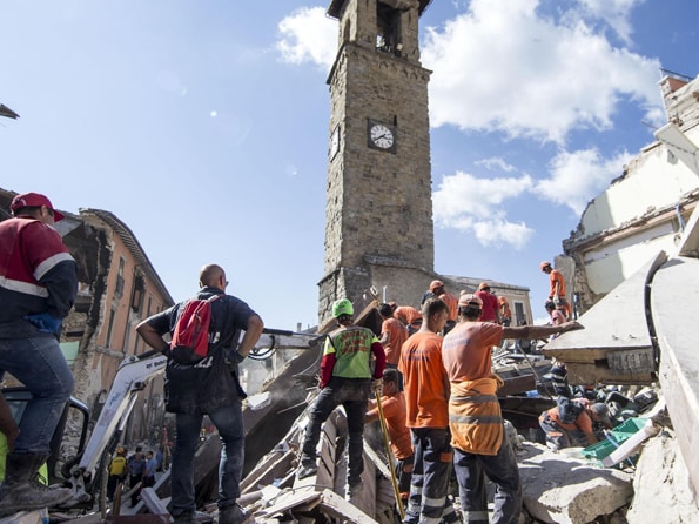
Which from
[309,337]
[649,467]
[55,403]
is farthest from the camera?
[309,337]

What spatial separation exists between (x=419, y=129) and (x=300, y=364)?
1077 cm

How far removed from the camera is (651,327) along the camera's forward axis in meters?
3.22

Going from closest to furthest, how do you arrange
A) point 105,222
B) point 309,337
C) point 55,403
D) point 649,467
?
point 55,403, point 649,467, point 309,337, point 105,222

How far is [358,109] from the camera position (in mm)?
15145

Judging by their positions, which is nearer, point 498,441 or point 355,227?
point 498,441

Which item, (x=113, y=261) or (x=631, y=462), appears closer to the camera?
(x=631, y=462)

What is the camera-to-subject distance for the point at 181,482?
3.02 metres

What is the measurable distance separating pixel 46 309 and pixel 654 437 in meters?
3.95

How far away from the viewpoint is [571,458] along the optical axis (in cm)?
381

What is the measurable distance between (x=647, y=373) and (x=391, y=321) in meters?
2.73

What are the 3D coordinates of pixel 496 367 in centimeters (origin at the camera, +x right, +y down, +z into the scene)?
(246, 173, 715)

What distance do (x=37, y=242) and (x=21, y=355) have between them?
54cm

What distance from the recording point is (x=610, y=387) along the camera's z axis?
577cm

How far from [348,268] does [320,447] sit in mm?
9563

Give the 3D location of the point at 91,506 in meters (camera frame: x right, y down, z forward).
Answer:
(-2.26, 2.18, 4.21)

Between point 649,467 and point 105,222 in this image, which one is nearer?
point 649,467

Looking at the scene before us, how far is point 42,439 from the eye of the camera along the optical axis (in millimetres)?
2294

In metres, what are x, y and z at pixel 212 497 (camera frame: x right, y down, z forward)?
(-1.45, 2.55, 4.98)

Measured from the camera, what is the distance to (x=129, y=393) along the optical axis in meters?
4.91

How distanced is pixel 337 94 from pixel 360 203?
179 inches

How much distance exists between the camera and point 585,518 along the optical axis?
2.83 metres

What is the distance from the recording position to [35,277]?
2.31 m
